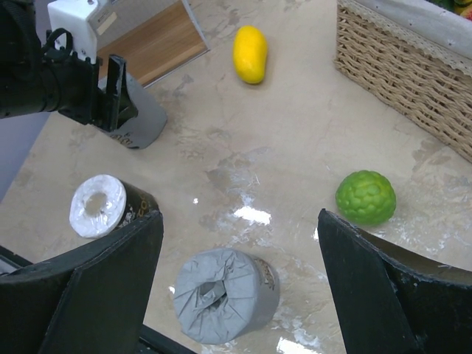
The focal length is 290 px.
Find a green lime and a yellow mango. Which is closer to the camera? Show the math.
Green lime: pixel (366, 199), depth ≈ 35.7 cm
Yellow mango: pixel (249, 48), depth ≈ 51.8 cm
Comparison: 35.7 < 51.8
Answer: green lime
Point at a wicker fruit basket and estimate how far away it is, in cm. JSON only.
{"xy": [420, 77], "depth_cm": 36.3}
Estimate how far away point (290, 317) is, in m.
0.40
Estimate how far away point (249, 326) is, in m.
0.32
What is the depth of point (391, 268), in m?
0.07
